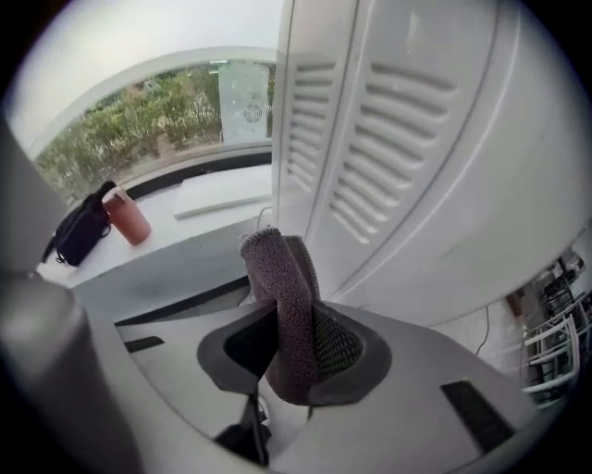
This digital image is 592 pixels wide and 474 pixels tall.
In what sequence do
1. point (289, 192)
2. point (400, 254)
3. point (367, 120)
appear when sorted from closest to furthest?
point (367, 120)
point (400, 254)
point (289, 192)

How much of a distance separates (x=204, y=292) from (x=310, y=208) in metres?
0.524

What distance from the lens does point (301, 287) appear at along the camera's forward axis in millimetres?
94

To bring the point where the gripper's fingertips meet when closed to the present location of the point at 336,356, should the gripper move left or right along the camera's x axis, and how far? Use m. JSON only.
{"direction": "right", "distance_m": 0.030}

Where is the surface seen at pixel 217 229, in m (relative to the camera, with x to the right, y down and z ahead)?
(-0.191, -0.012, 0.311)

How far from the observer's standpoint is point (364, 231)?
4.49 inches

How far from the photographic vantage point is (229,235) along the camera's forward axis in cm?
34.3

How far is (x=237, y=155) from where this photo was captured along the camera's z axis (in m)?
0.464

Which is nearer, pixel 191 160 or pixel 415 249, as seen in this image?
pixel 415 249

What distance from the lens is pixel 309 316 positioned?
0.092 meters

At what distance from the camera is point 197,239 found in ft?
0.970

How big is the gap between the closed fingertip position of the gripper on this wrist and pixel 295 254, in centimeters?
3.8

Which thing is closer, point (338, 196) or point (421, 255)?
point (421, 255)

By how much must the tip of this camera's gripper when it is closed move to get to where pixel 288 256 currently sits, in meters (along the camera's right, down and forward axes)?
(0.001, -0.037, -0.008)

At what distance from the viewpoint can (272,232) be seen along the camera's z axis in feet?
0.333

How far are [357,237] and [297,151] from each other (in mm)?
113

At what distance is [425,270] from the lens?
0.078 m

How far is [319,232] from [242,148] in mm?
561

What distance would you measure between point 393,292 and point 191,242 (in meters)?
0.391

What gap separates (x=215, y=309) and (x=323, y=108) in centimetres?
69.5

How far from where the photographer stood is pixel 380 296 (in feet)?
0.402

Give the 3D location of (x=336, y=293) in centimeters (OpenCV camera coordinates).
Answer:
(5.7, 8.7, 19.1)

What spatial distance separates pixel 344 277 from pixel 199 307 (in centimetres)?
62.8

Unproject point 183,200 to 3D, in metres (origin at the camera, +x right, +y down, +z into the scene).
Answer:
(-0.329, -0.098, 0.335)

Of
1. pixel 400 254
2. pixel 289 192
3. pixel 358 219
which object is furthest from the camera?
pixel 289 192

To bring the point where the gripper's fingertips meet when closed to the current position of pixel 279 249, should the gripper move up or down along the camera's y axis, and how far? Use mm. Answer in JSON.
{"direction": "up", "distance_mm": 42}

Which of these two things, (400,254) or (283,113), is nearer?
(400,254)
